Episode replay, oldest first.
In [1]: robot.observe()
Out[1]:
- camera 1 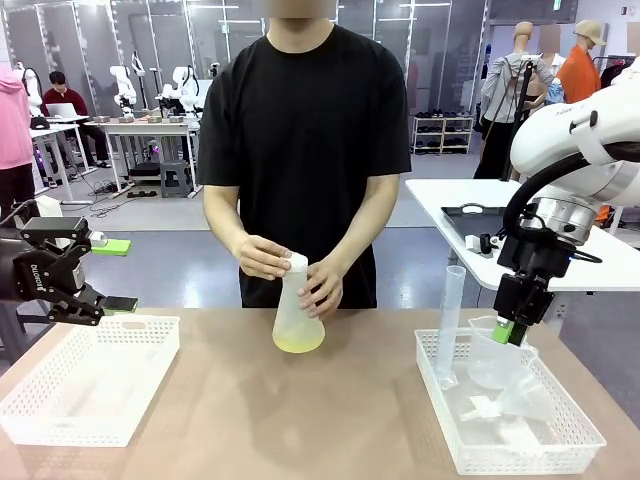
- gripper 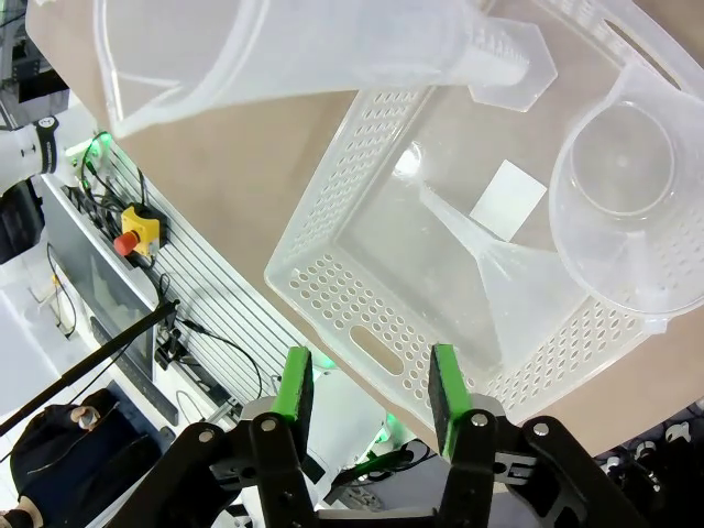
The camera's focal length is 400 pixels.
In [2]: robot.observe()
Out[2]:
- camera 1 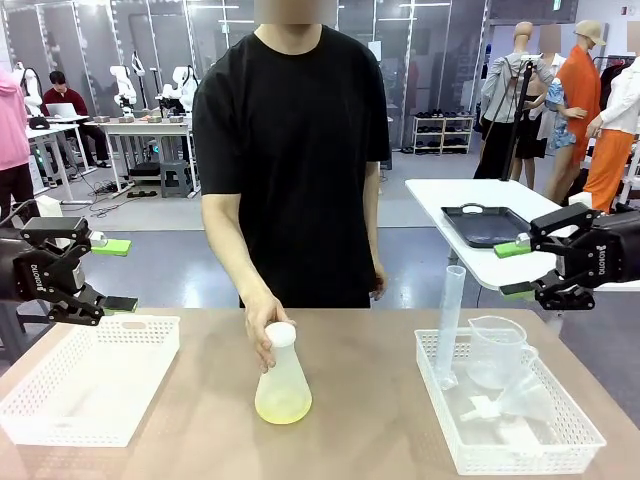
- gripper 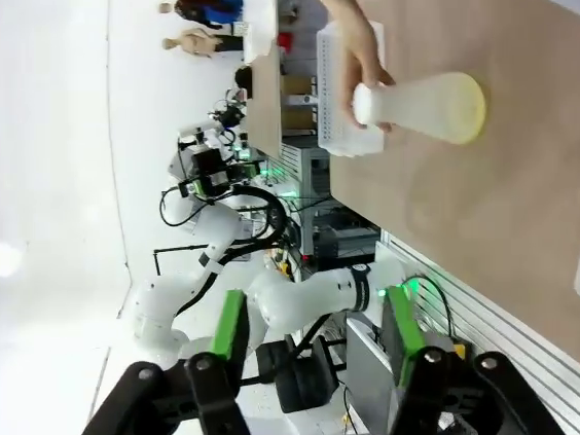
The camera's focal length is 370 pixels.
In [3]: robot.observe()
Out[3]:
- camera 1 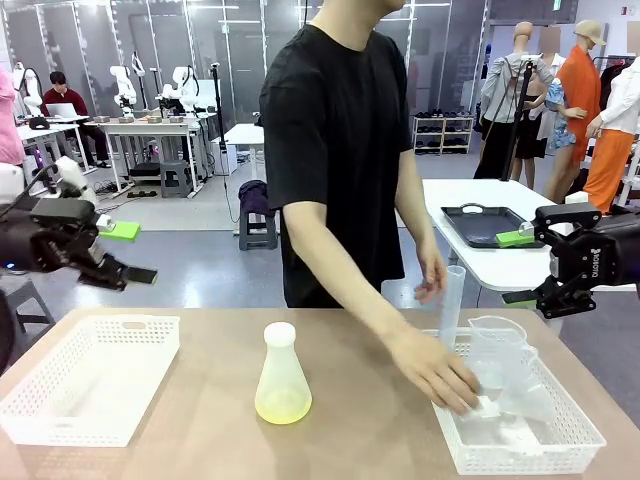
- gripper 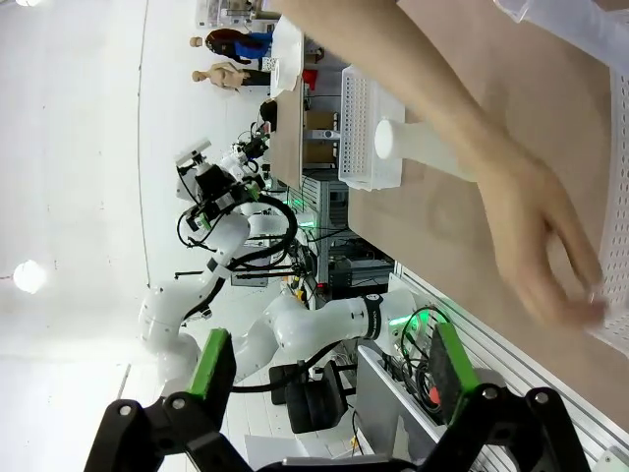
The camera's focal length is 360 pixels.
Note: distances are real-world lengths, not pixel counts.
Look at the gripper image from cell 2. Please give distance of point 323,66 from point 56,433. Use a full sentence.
Between point 323,66 and point 56,433, the distance is 121.9 inches.

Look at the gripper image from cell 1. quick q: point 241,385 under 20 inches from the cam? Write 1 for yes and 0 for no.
0

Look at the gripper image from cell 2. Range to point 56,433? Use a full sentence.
Judging by eye, point 56,433 is 85.1 inches from the camera.

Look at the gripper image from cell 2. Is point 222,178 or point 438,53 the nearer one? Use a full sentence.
Looking at point 222,178 and point 438,53, the camera sits closer to point 438,53.

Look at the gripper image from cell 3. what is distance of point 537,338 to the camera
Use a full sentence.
In camera coordinates, point 537,338 has a depth of 15.6 inches.

